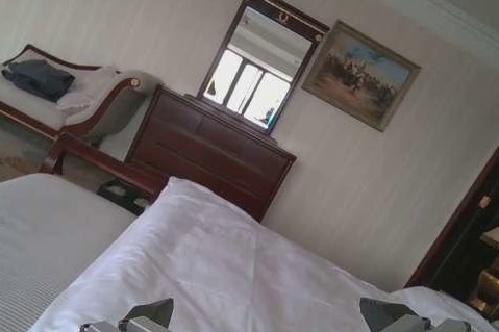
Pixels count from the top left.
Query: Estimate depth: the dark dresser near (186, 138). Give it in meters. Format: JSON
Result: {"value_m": 3.08}
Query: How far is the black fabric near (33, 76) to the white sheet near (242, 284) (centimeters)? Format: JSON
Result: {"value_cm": 264}
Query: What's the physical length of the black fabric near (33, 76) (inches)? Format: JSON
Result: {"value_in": 17}
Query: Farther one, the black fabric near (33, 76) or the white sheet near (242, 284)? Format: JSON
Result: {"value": "black fabric"}
